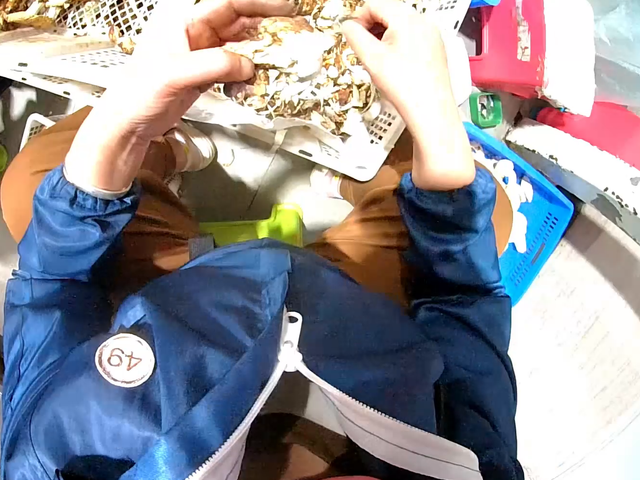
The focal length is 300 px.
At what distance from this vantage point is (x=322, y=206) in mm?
836

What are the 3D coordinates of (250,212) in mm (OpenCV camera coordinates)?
(-193, -78, 817)

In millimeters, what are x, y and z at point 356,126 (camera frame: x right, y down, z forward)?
(66, -199, 493)

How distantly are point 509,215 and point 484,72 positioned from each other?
0.563 meters

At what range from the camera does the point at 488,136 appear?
20.40 inches

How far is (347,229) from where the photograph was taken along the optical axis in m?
0.442

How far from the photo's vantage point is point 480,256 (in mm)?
256

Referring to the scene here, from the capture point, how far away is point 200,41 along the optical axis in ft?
0.541

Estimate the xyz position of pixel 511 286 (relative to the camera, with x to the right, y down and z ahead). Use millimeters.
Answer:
(663, 147, 861)

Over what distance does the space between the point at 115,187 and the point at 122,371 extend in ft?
0.523

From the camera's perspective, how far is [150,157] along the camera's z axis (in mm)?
414

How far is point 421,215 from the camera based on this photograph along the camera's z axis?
0.257 meters

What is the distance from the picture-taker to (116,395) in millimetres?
99

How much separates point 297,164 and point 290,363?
694 mm

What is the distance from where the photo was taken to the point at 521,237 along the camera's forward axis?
2.470ft
